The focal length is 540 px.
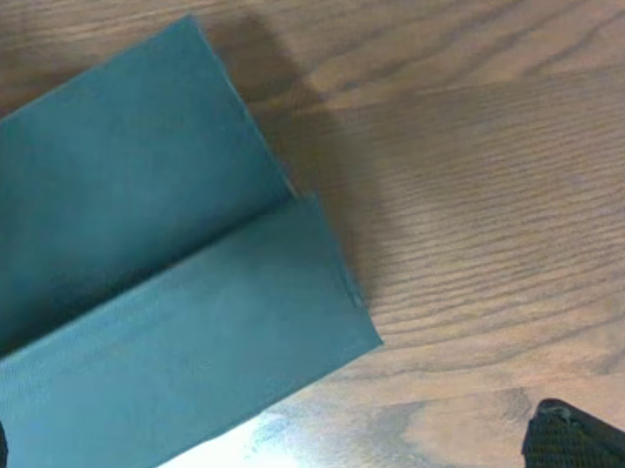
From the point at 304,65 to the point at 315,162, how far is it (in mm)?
63

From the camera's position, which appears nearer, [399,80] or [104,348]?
[104,348]

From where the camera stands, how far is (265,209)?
24.3cm

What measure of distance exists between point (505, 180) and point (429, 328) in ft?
0.324

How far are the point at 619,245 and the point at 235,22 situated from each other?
26.6cm

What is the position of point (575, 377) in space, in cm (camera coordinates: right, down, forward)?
(14.6, 8.0, 31.5)

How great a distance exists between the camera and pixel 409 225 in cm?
32.7

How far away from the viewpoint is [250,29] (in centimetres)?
34.5

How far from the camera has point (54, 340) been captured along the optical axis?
0.214 meters

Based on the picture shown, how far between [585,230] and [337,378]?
0.167 meters

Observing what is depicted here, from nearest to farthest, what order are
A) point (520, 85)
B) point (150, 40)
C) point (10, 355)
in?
point (10, 355), point (150, 40), point (520, 85)

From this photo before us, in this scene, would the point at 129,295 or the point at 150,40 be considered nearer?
the point at 129,295

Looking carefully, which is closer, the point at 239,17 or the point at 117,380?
the point at 117,380

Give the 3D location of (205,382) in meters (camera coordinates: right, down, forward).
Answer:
(-0.044, 0.062, 0.220)

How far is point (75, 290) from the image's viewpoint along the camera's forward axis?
23.4 cm

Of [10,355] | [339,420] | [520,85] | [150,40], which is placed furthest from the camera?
[520,85]

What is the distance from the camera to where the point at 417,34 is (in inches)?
13.57

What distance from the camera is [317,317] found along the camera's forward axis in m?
0.225

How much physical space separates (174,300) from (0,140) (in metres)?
0.119

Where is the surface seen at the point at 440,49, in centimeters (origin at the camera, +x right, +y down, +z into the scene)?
(7.8, -11.4, 34.3)

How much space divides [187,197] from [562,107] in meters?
0.233

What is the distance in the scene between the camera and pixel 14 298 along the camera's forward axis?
0.233 meters

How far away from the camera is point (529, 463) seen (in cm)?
9.6
